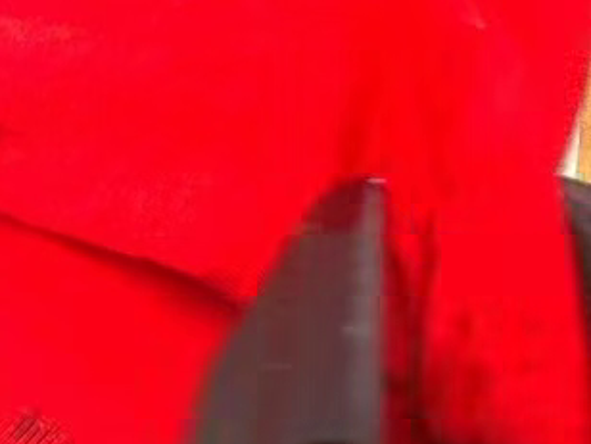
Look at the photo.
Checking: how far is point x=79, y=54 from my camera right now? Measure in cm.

about 10.9cm

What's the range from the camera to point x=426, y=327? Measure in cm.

about 7.2cm

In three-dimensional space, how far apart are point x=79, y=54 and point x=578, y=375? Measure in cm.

about 8.0cm

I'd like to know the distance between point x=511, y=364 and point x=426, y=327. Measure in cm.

about 1.0cm

